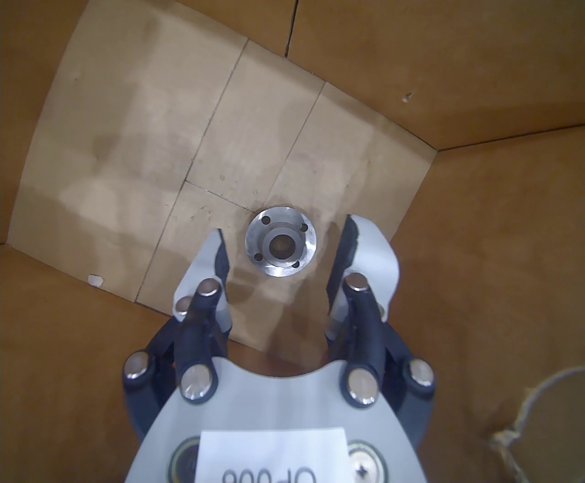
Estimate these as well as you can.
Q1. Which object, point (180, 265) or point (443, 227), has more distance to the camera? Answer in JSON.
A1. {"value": "point (180, 265)"}

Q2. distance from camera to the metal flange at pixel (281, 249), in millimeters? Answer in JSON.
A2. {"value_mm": 174}

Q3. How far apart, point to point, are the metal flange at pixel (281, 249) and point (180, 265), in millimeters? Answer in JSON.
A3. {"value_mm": 80}

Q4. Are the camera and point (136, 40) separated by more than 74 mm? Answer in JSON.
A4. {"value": true}

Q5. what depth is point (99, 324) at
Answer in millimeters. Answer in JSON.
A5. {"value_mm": 150}

